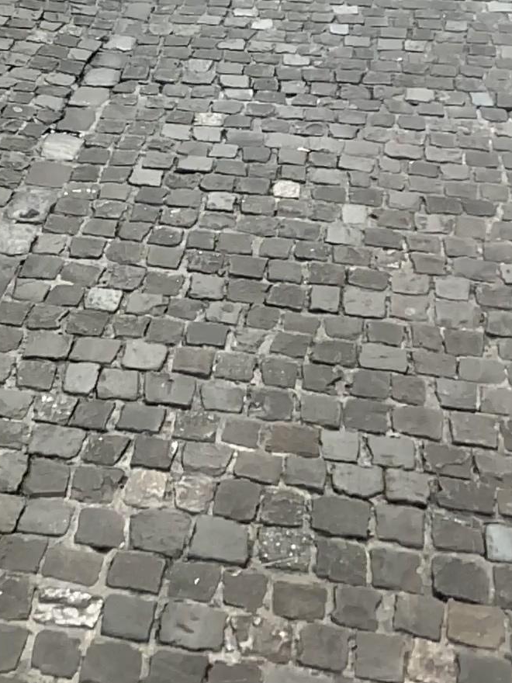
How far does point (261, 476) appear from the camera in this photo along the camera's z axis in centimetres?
239

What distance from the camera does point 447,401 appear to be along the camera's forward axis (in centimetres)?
262

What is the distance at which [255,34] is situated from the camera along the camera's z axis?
4200mm

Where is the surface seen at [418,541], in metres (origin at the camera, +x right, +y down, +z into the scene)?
(0.28, 0.35, 2.28)

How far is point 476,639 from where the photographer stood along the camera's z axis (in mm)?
2105

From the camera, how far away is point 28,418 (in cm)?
248

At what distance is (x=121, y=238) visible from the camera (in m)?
3.07

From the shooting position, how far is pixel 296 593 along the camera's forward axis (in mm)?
2155

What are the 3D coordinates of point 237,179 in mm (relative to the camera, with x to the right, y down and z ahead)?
(-47, -437, 3353)

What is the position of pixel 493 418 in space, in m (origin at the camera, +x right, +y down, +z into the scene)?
(0.48, 0.15, 2.58)

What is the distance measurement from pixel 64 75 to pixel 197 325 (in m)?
1.40

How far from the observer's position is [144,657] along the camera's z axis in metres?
2.02

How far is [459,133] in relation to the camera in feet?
12.0
